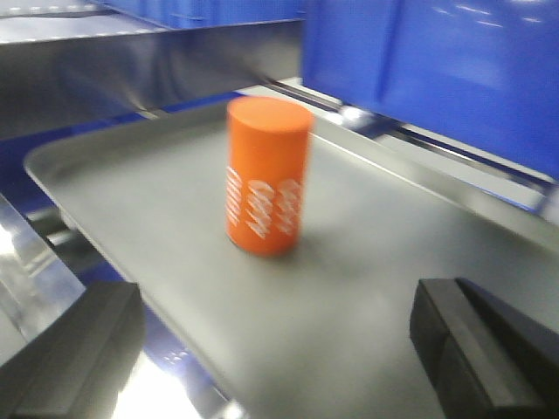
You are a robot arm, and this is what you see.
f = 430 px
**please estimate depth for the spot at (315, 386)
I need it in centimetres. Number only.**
19.3

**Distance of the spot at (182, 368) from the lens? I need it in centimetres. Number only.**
20.6

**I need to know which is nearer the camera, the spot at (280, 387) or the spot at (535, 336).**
spot at (535, 336)

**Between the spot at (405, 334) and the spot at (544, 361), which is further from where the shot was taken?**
spot at (405, 334)

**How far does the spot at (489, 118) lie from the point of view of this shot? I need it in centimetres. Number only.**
44.4

